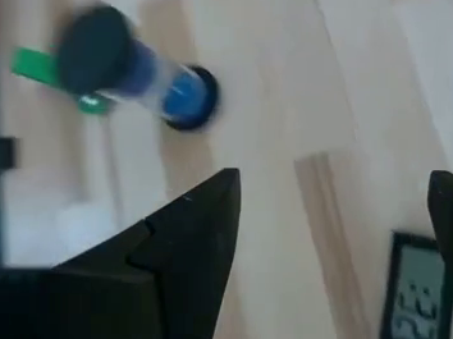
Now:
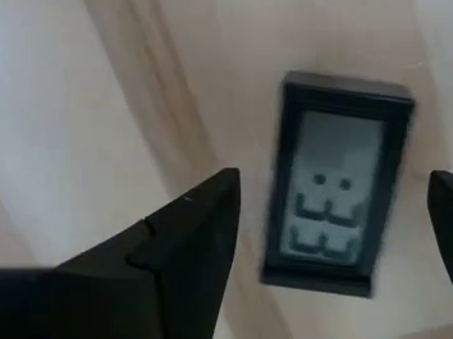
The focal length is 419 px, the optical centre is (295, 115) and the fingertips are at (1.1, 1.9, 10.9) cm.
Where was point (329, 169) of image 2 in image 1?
[417, 281]
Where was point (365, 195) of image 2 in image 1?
[438, 298]
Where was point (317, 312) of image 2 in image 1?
out of view
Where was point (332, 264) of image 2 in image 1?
out of view
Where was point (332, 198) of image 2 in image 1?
[419, 299]
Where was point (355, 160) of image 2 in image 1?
[431, 276]
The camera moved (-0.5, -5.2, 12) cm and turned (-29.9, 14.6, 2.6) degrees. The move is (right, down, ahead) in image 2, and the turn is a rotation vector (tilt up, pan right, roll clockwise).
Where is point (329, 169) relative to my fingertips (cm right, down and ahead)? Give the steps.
Match in image 1: (417, 281)
Lens distortion: small
Without the rotation = (417, 281) rotated by (29.9, -14.6, -2.6) degrees = (303, 48)
Parallax in y = 48 - 169 = -121 px
Pixels from centre = 48 - 115 = -67 px
Depth = (focal length * move down - pixels from centre * move ahead) / parallax = (419 * (-5.2) - (-67) * 12) / (-121) = (-2178.8 - (-804)) / (-121) = -1374.8 / (-121) = 11.4 cm
Right of the camera = (x - centre x) * depth / focal length = (329 - 295) * 11.4 / 419 = 0.9 cm
Down from the camera = (y - centre y) * depth / focal length = (169 - 115) * 11.4 / 419 = 1.5 cm
Offset = (right, down, depth) - fingertips = (0.9, 1.5, 11.4) - (1.1, 1.9, 10.9) = (-0.2, -0.4, 0.5) cm
Would the fingertips close on that exact spot? maybe
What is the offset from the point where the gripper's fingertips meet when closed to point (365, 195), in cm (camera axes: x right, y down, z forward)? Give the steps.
Match in image 1: (438, 298)
Lens distortion: small
Without the rotation = (438, 298) rotated by (29.9, -14.6, -2.6) degrees = (320, 61)
Parallax in y = 61 - 195 = -134 px
Pixels from centre = 61 - 115 = -54 px
Depth = (focal length * move down - pixels from centre * move ahead) / parallax = (419 * (-5.2) - (-54) * 12) / (-134) = (-2178.8 - (-648)) / (-134) = -1530.8 / (-134) = 11.4 cm
Right of the camera = (x - centre x) * depth / focal length = (365 - 295) * 11.4 / 419 = 1.9 cm
Down from the camera = (y - centre y) * depth / focal length = (195 - 115) * 11.4 / 419 = 2.2 cm
Offset = (right, down, depth) - fingertips = (1.9, 2.2, 11.4) - (1.1, 1.9, 10.9) = (0.8, 0.3, 0.5) cm
Would the fingertips close on that exact spot? yes
